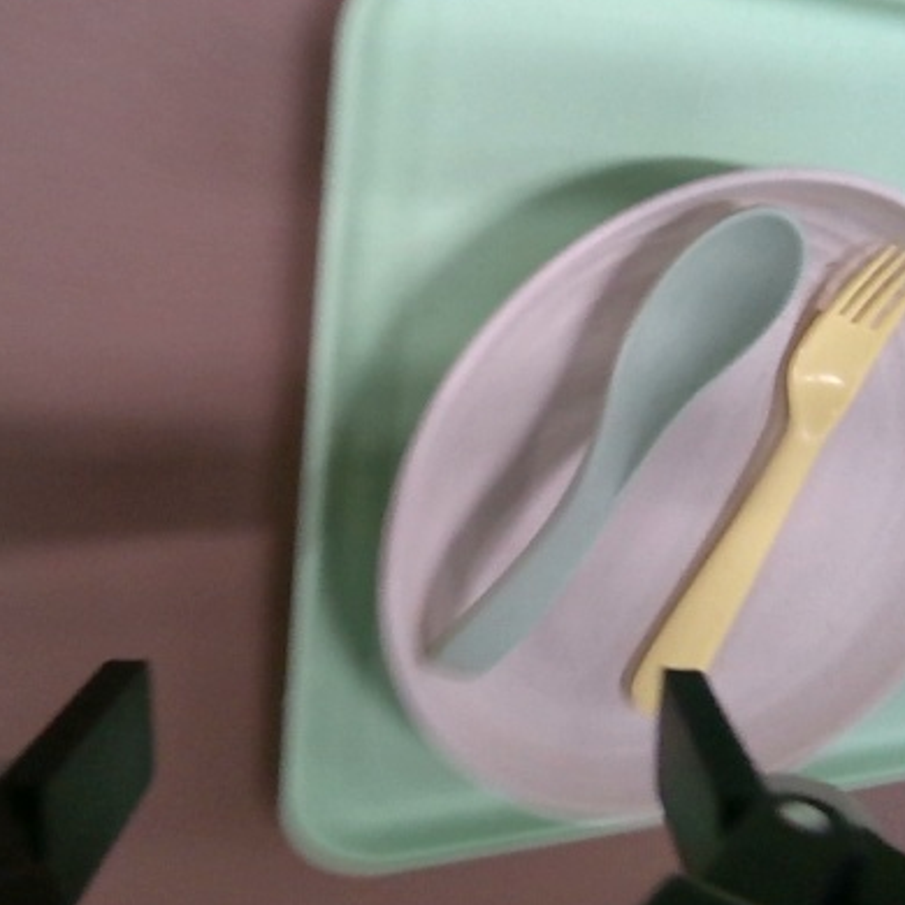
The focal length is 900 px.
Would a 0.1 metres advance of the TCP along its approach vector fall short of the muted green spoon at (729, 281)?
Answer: nope
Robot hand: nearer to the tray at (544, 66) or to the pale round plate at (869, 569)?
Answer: tray
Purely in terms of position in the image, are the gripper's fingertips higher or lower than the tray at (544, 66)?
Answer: lower
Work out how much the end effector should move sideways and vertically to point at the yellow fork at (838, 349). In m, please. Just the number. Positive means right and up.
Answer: +0.116, +0.064
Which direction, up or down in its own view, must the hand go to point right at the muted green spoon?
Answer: up
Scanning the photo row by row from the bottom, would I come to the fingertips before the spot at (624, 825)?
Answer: nope
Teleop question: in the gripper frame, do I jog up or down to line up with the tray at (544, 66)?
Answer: up
